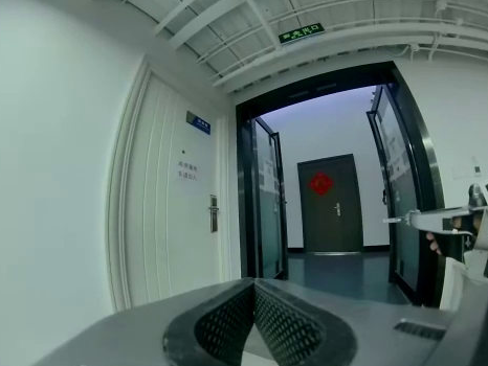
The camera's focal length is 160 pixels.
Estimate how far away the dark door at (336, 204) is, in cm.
388.6
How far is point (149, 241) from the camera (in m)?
0.865
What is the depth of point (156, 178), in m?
0.966
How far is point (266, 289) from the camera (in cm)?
9.0
